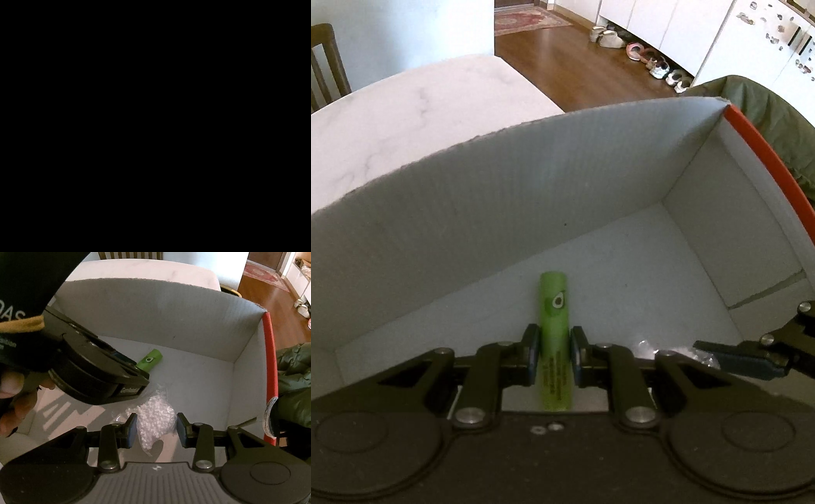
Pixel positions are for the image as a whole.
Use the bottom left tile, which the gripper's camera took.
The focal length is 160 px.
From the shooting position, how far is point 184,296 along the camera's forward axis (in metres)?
0.152

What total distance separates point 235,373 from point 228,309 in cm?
9.0

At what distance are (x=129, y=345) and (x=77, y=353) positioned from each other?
167 millimetres

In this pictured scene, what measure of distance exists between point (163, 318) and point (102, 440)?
15.9 cm

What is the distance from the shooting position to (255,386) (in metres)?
0.129

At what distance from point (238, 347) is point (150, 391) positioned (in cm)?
13.0

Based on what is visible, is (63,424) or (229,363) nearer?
(63,424)

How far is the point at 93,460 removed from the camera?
17.2 centimetres

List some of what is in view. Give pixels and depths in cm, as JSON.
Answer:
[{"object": "bead bag", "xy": [156, 418], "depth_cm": 14.1}]

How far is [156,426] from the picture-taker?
0.448ft

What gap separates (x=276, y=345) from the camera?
113.8 centimetres

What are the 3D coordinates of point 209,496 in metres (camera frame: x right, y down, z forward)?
(0.017, 0.037, 0.039)

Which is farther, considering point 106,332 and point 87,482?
point 106,332

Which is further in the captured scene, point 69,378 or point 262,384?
point 262,384

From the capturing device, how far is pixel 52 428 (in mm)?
193

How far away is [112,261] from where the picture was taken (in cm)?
38.5

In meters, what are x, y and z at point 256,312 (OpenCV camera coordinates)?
(0.102, -0.067, 0.133)

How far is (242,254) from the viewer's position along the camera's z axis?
72.4cm
